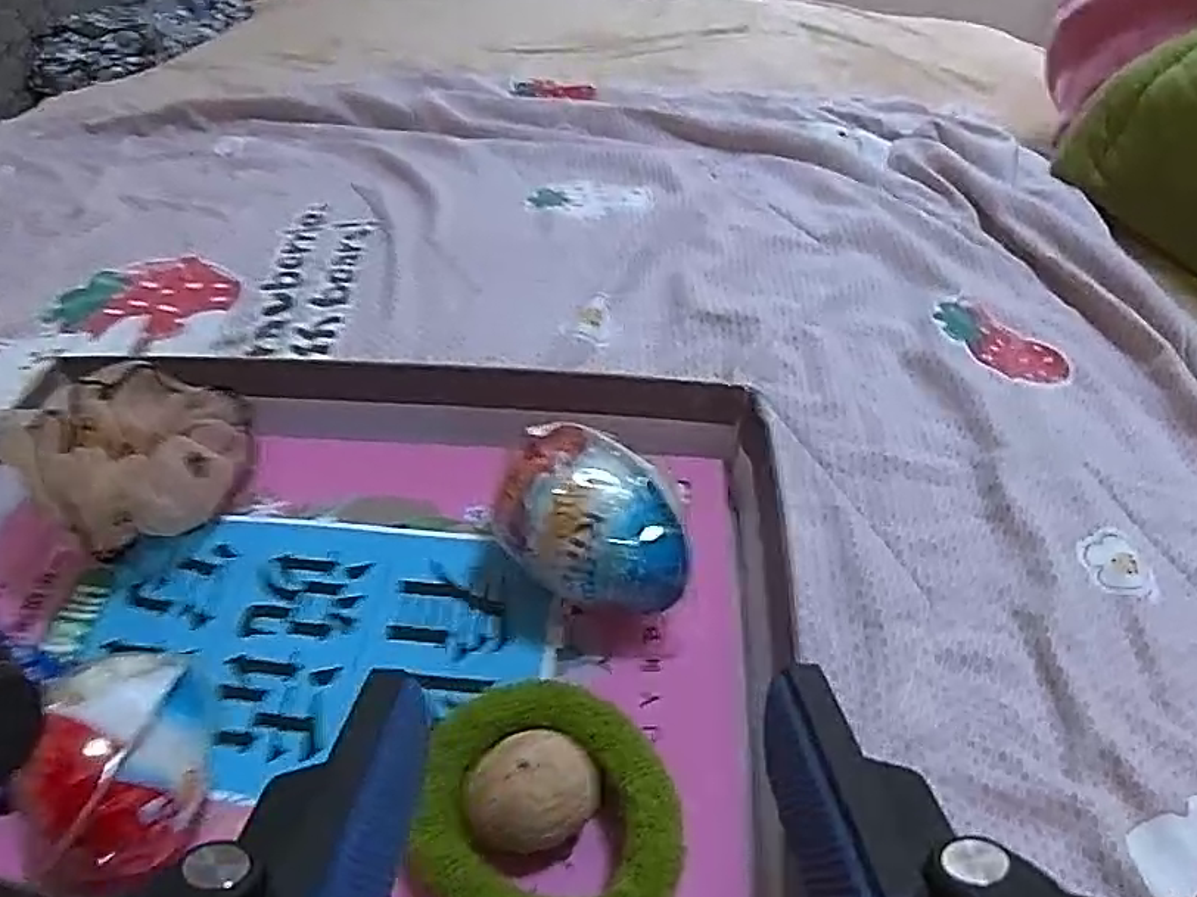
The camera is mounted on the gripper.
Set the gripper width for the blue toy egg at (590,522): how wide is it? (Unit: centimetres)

6.3 centimetres.

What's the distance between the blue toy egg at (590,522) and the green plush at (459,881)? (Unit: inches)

4.3 inches.

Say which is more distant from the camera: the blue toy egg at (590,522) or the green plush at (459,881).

The blue toy egg.

